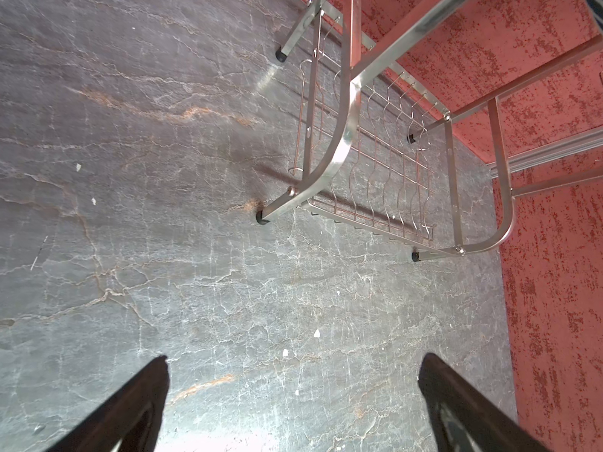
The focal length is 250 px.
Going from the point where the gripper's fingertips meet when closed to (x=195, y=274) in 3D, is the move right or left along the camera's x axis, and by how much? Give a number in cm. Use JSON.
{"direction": "left", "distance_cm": 10.2}

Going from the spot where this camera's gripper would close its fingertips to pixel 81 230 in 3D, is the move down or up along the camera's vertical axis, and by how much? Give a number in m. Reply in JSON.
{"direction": "up", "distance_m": 0.046}

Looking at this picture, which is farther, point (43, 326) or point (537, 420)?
point (537, 420)

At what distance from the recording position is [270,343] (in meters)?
0.28

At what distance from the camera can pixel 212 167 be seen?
0.28 m

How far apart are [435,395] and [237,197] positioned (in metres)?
0.25

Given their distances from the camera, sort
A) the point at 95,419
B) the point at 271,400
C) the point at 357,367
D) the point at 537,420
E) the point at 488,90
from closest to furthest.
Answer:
the point at 95,419, the point at 271,400, the point at 357,367, the point at 488,90, the point at 537,420

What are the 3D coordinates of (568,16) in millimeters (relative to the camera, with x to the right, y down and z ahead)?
(433, -319, 421)

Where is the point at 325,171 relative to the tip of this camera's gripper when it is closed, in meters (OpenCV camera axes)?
(0.021, -0.089, 0.103)

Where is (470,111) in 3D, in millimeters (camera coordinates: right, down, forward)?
(286, -182, 437)

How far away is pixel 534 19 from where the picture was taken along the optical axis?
1.413ft

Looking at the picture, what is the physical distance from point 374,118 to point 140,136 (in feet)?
1.27

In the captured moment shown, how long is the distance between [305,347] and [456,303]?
380 millimetres

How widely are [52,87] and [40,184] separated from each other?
8.0 centimetres

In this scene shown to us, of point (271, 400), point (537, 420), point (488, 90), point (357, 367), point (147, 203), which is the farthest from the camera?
point (537, 420)

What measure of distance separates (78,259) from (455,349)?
0.59m

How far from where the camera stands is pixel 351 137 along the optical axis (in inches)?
7.51

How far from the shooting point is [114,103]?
23.1 centimetres

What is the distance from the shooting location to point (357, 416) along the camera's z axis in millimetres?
331

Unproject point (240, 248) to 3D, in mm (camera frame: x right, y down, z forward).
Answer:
(-67, 23, 278)

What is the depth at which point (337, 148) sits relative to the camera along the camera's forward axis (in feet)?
0.62

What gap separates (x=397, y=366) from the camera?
0.39 metres

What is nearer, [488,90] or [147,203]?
[147,203]

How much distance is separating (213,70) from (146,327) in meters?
0.27

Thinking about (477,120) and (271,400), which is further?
(477,120)

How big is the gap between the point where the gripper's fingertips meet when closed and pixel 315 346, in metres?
0.24

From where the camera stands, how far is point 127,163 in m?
0.23
